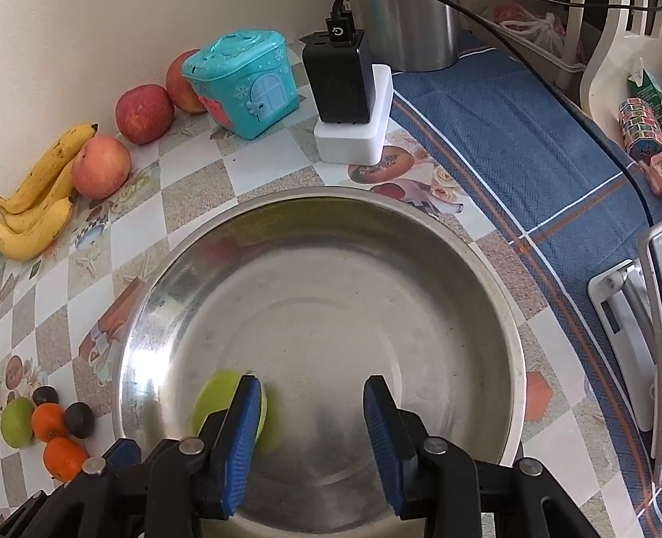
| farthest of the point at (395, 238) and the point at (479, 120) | The point at (479, 120) |
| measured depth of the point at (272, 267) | 21.8 cm |
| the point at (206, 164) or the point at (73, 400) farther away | The point at (206, 164) |
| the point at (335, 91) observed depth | 20.3 cm |
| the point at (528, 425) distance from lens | 14.5 cm |
